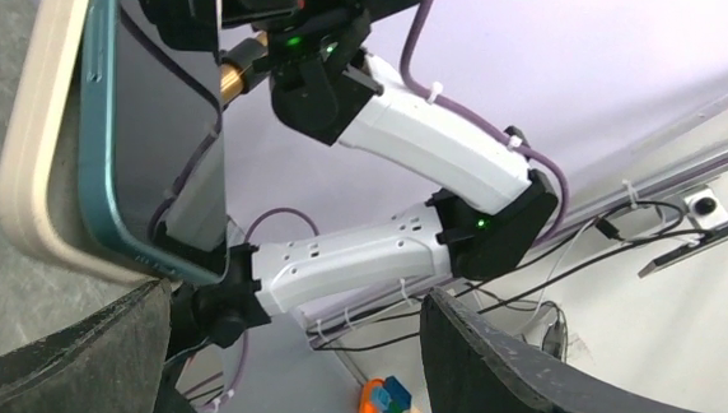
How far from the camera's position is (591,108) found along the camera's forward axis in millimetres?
830

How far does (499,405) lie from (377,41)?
0.704 meters

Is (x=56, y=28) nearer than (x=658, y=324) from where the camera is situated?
Yes

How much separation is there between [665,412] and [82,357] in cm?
8.7

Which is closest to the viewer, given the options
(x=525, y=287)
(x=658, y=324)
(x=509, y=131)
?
(x=509, y=131)

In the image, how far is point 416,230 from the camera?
0.544 m

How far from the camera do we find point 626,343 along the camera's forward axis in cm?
117.1

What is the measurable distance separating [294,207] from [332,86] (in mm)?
508

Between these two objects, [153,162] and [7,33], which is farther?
[7,33]

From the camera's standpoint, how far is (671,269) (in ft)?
3.555

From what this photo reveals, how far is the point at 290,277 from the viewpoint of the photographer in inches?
21.28

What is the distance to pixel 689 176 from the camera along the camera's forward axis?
0.789 m

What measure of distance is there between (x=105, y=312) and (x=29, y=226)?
0.93 inches

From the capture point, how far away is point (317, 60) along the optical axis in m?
0.348

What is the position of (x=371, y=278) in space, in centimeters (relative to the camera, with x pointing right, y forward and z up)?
(0.6, 55.0, -7.2)

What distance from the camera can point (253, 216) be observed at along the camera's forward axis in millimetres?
877

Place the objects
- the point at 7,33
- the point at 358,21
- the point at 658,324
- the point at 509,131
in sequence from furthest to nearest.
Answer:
the point at 658,324
the point at 7,33
the point at 509,131
the point at 358,21

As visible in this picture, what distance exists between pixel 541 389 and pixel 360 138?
1.123 ft

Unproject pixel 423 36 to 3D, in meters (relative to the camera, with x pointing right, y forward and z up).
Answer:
(0.078, 0.755, 0.227)

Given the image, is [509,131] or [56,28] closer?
[56,28]

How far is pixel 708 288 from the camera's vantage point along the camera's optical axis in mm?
1104

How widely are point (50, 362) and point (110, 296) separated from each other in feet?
1.760

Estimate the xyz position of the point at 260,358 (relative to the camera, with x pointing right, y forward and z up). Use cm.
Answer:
(-14.9, 76.9, -21.7)
